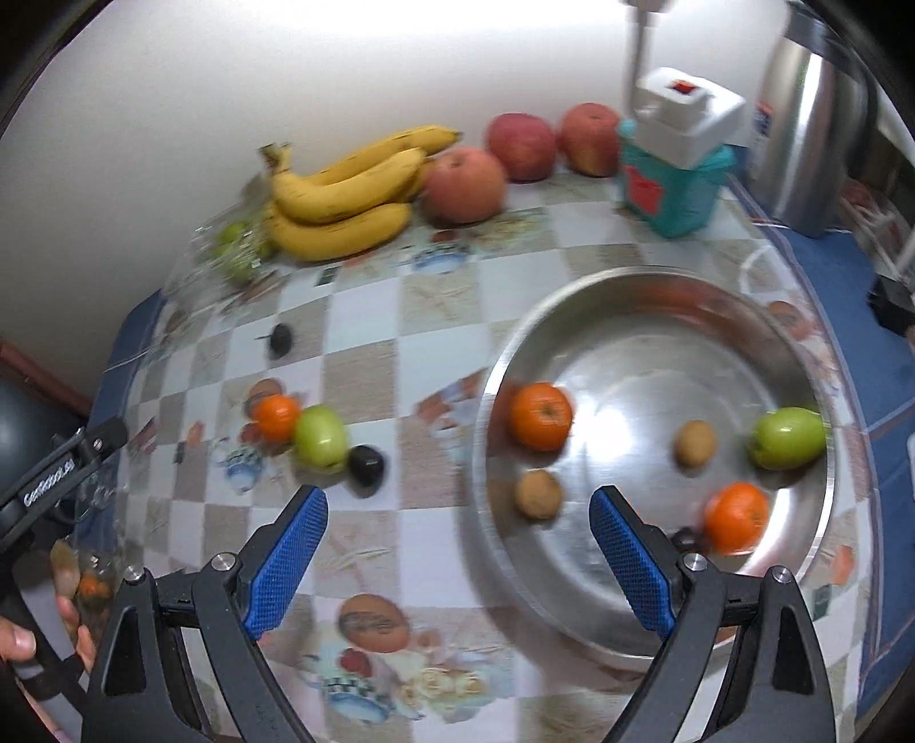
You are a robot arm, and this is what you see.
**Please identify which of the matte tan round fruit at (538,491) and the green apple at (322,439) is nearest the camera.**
The matte tan round fruit.

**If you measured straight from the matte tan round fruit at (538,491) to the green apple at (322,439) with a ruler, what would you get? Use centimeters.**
12.8cm.

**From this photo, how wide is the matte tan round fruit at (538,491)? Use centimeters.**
2.5cm.

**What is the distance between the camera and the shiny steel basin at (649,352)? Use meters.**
0.199m.

